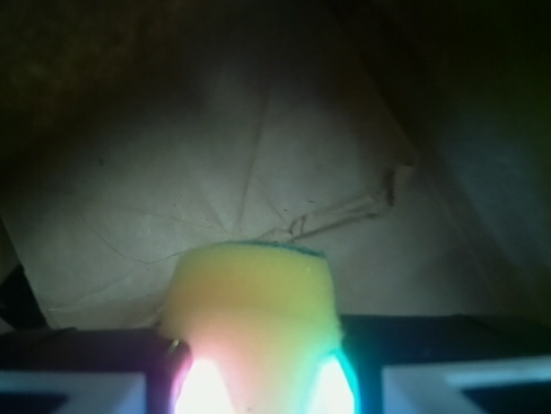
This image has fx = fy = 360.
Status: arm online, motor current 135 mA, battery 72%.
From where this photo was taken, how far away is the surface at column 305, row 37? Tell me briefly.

14.2 centimeters or so.

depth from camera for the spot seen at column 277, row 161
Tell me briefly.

14.0 centimeters.

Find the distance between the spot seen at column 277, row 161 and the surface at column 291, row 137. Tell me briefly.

1.1 centimeters or so.

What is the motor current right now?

135 mA

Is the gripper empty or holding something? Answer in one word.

Holding

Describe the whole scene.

A yellow, sponge-like block with a dark green edge sits between two dark gripper fingers, with bright pinkish and teal-tinged light near the bottom. Behind it is a pale, creased surface that looks like paper or cardboard, with a torn or wrinkled patch. The rest of the view is dim and shadowy.

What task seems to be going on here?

The gripper seems to be picking up or moving a yellow sponge-like block.

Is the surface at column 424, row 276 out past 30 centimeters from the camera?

No

